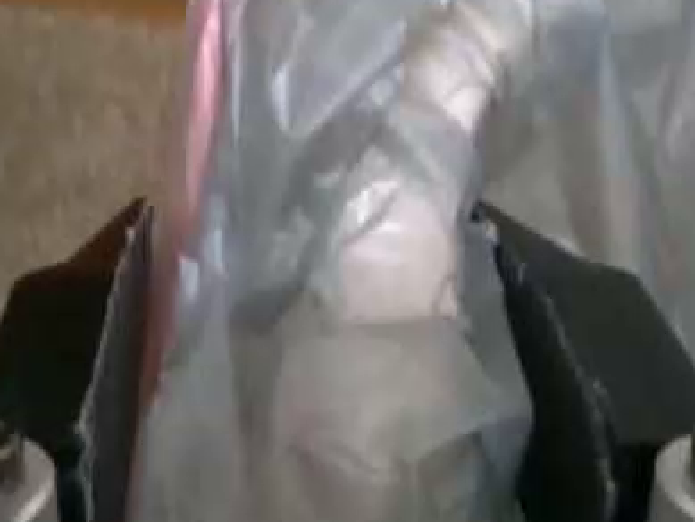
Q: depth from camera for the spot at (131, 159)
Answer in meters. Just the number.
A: 0.387
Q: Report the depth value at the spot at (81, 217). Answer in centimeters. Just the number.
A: 37.5
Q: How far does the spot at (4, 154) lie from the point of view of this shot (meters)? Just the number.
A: 0.375
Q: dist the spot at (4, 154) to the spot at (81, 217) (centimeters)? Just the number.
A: 4.2
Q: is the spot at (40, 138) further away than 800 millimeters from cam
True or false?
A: False.
